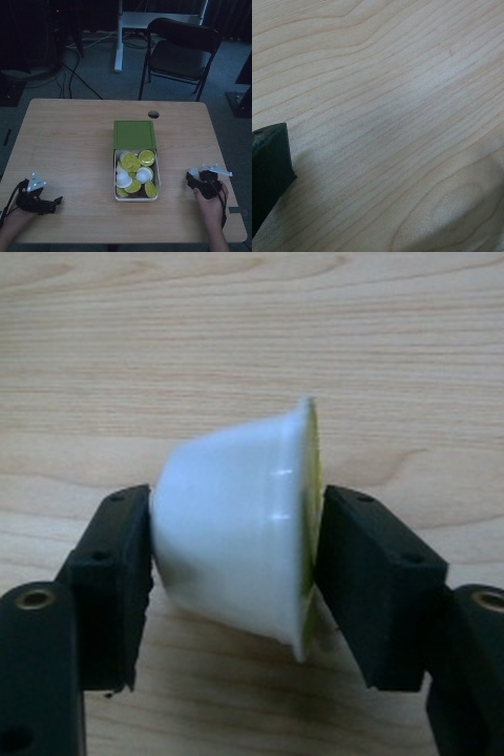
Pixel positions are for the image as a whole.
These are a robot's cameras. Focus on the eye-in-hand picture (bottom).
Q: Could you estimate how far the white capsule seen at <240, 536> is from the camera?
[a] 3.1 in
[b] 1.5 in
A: a
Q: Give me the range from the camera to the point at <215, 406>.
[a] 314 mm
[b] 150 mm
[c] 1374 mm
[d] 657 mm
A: b
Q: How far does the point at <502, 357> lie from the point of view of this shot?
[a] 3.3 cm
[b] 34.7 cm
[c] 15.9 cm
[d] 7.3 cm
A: c
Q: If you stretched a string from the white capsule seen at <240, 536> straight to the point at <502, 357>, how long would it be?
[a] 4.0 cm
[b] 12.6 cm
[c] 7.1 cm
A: b
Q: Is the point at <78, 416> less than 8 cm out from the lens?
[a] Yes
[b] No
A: b
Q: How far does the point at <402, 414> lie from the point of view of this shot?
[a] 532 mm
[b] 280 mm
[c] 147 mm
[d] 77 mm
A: c
